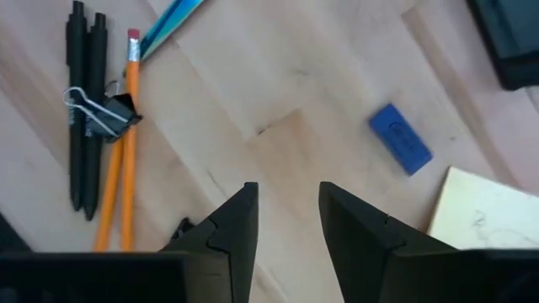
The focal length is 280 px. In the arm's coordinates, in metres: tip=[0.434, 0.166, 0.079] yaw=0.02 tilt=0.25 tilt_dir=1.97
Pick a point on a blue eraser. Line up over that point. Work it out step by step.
Blue eraser: at (400, 138)
Where the gripper would land: (294, 161)
Gap right in the image: about 0.072 m
Gap up in the image: about 0.017 m
Image right, in the arm's axes = (cos(yaw), sin(yaw)) = (cos(0.02), sin(0.02)) = (1.000, 0.020)
Image up, in the arm's axes = (-sin(yaw), cos(yaw)) = (-0.020, 1.000)
Move = gap right * image right + gap up * image up = 0.072 * (1.000, 0.020) + 0.017 * (-0.020, 1.000) = (0.072, 0.018) m
New position = tip + move = (0.434, 0.166) + (0.072, 0.018) = (0.506, 0.184) m
Length of the move = sqrt(0.072^2 + 0.018^2) = 0.074 m
Already lined up (within 0.02 m)? 0.074 >= 0.02, so no
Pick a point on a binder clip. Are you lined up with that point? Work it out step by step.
Binder clip: at (106, 109)
Where the gripper would land: (294, 161)
Gap right in the image: about -0.120 m
Gap up in the image: about 0.035 m
Image right, in the arm's axes = (cos(yaw), sin(yaw)) = (cos(0.02), sin(0.02)) = (1.000, 0.020)
Image up, in the arm's axes = (-sin(yaw), cos(yaw)) = (-0.020, 1.000)
Move = gap right * image right + gap up * image up = -0.120 * (1.000, 0.020) + 0.035 * (-0.020, 1.000) = (-0.121, 0.033) m
New position = tip + move = (0.434, 0.166) + (-0.121, 0.033) = (0.313, 0.199) m
Length of the move = sqrt((-0.121)^2 + 0.033^2) = 0.125 m
Lined up (within 0.02 m)? 0.125 >= 0.02, so no
